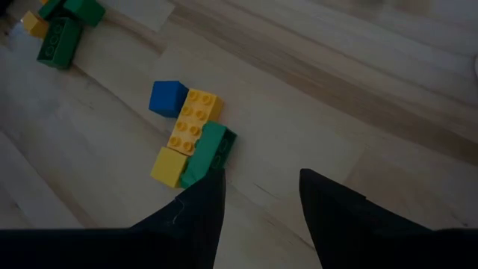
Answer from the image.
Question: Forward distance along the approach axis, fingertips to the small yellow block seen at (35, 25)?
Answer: 10.1 inches.

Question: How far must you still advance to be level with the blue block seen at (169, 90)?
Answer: 5.6 inches.

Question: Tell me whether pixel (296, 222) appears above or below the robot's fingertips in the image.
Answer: Below.

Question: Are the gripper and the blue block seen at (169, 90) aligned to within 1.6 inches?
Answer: No.

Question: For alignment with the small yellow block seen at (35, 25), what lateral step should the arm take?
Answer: 11.3 inches left.

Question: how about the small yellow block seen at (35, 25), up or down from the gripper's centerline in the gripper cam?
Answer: Up.

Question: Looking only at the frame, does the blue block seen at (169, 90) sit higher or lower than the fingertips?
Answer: Higher.

